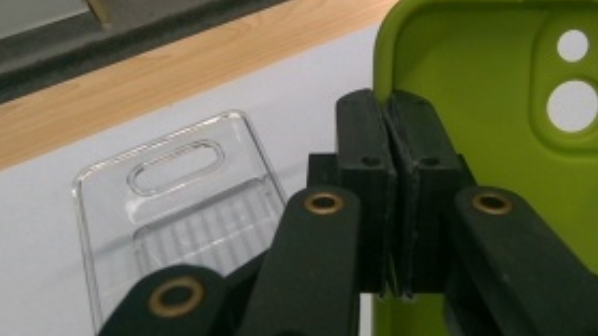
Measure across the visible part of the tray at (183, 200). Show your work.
Physical span ~ 12.8 cm
Opposite edges: (84, 252), (270, 171)
Span in pixels = sqrt((270 - 84)**2 + (252 - 171)**2) = 203 px
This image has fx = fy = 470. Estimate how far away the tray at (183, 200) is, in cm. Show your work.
Distance = focal length * physical span / span in pixels = 470 * 12.8 / 203 = 29.6 cm
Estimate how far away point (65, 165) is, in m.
0.34
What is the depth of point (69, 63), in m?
1.32
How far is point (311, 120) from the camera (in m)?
0.36
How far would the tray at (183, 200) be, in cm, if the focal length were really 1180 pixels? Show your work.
Distance = focal length * physical span / span in pixels = 1180 * 12.8 / 203 = 74.4 cm
